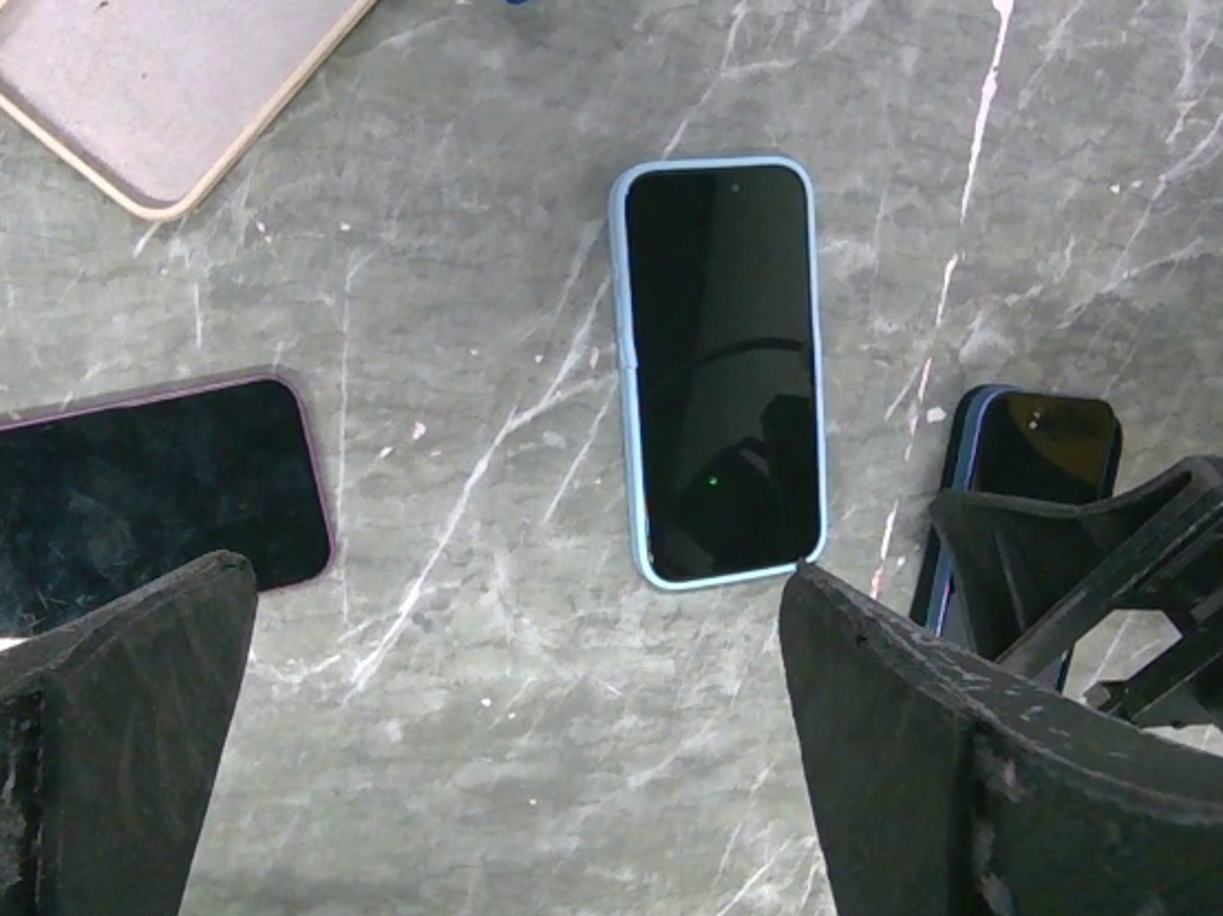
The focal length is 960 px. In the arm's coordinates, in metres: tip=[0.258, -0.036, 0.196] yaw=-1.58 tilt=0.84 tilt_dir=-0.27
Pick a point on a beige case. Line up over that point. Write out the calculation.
Beige case: pixel (153, 36)
Where the gripper would land: (386, 467)
Gap right in the picture ≈ -0.071 m
Gap up in the picture ≈ 0.134 m
Picture right, in the arm's axes = (cos(yaw), sin(yaw)) = (cos(-1.58), sin(-1.58)) = (-0.009, -1.000)
Picture up, in the arm's axes = (-sin(yaw), cos(yaw)) = (1.000, -0.009)
Move = gap right × picture right + gap up × picture up = -0.071 × (-0.009, -1.000) + 0.134 × (1.000, -0.009) = (0.135, 0.070) m
New position = tip + move = (0.258, -0.036) + (0.135, 0.070) = (0.393, 0.034) m
Length of the move = √(0.135² + 0.070²) = 0.152 m
Lined up before the move (within 0.02 m)? 0.152 ≥ 0.02, so no
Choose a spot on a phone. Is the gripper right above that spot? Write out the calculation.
Phone: pixel (714, 215)
Where the gripper would land: (386, 467)
Gap right in the picture ≈ 0.112 m
Gap up in the picture ≈ 0.088 m
Picture right, in the arm's axes = (cos(yaw), sin(yaw)) = (cos(-1.58), sin(-1.58)) = (-0.009, -1.000)
Picture up, in the arm's axes = (-sin(yaw), cos(yaw)) = (1.000, -0.009)
Move = gap right × picture right + gap up × picture up = 0.112 × (-0.009, -1.000) + 0.088 × (1.000, -0.009) = (0.087, -0.113) m
New position = tip + move = (0.258, -0.036) + (0.087, -0.113) = (0.345, -0.149) m
Length of the move = √(0.087² + (-0.113)²) = 0.143 m
Lined up (within 0.02 m)? 0.143 ≥ 0.02, so no
